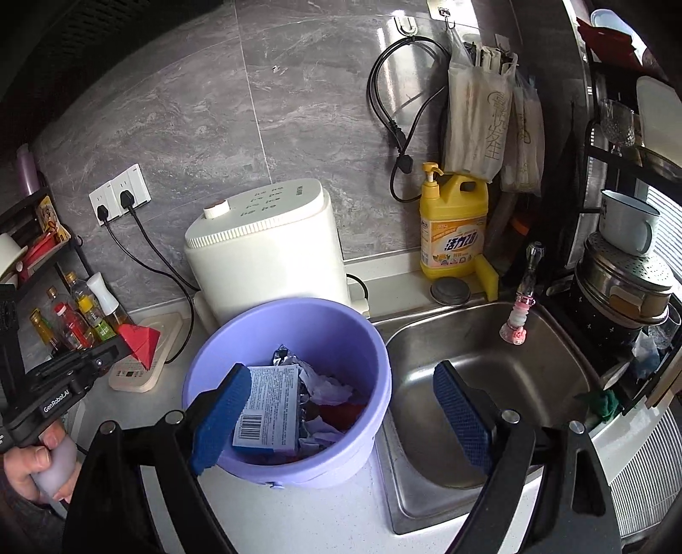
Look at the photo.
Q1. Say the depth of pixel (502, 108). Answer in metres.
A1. 0.304

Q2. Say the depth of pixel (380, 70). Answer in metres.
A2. 0.334

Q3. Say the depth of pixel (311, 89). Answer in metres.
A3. 0.350

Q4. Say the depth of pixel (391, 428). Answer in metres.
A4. 0.308

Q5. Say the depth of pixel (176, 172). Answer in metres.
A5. 0.394

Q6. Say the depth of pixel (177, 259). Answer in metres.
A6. 0.501

